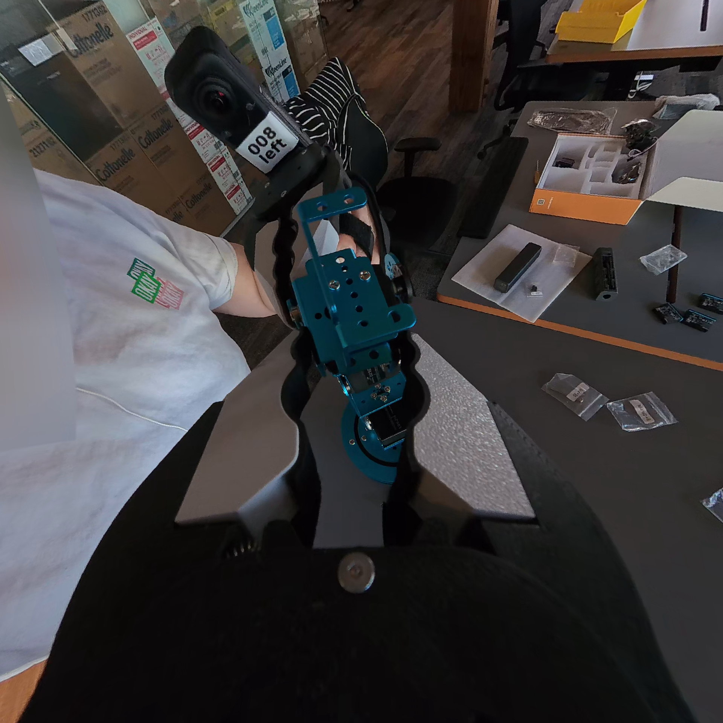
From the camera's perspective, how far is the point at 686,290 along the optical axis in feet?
2.655

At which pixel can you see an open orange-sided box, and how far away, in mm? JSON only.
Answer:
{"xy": [586, 203], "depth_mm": 941}

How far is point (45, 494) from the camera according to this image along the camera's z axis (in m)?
0.235

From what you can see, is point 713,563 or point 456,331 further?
point 456,331

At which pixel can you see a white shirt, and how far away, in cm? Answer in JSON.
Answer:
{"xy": [137, 332], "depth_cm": 30.1}

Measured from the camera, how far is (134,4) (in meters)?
1.711

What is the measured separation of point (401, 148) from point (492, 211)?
0.821 metres

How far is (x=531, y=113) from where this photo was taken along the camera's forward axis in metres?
1.339

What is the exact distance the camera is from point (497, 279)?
882mm

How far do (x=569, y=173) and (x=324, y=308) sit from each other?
4.195ft

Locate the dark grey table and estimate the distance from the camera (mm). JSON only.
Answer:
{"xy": [631, 506], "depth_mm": 323}

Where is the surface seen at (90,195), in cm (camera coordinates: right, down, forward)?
(-27.0, -16.6, 30.3)

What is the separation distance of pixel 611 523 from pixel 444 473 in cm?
37.7

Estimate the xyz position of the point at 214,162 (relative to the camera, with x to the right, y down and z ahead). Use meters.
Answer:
(-1.149, -1.557, 2.369)

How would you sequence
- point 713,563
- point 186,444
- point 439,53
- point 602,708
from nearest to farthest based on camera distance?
point 602,708, point 186,444, point 713,563, point 439,53

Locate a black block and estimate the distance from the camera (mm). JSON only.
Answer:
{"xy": [516, 270], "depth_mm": 881}

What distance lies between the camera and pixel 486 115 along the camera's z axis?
2707mm

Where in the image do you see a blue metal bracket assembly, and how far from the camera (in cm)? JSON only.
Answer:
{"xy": [352, 309], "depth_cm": 12.9}

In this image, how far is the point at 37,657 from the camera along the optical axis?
0.232 m

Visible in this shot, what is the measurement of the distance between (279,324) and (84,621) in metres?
2.002

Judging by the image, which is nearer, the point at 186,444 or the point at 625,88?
the point at 186,444

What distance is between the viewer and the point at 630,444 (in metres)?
0.352
